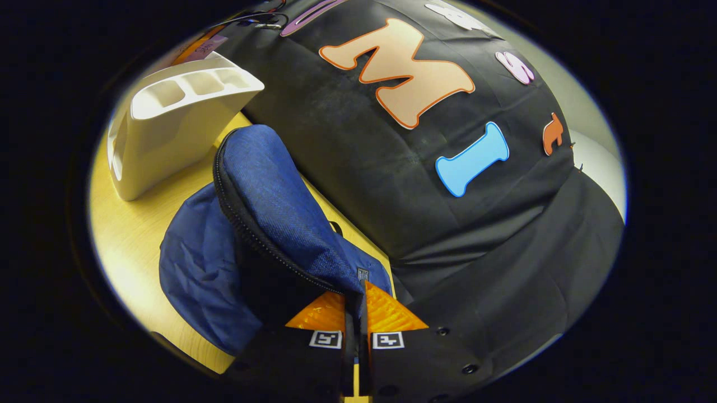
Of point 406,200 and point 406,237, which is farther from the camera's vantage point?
point 406,237

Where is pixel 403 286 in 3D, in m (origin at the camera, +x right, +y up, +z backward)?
(0.203, -0.420, -0.750)

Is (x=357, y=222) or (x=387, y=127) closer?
(x=387, y=127)

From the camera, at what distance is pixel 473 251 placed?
2.132 ft

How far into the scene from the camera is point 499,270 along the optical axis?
57.0cm

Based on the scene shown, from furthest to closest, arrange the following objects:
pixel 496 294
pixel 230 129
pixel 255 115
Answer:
pixel 496 294 → pixel 255 115 → pixel 230 129

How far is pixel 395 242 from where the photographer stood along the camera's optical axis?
63.6 centimetres

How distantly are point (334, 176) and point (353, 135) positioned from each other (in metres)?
0.14

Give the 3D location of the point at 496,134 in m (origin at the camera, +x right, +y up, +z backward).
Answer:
(0.438, 0.264, -0.409)

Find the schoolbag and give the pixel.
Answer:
[269, 190]

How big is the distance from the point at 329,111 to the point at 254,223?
448 mm

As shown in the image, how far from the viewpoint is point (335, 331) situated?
6.6 centimetres

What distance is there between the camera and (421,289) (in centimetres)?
74.6

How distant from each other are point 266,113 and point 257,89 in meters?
0.29

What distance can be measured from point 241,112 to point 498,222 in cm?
105.5

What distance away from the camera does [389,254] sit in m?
0.67

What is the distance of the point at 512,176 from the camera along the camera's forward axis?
48.3 centimetres

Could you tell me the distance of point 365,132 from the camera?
0.44m
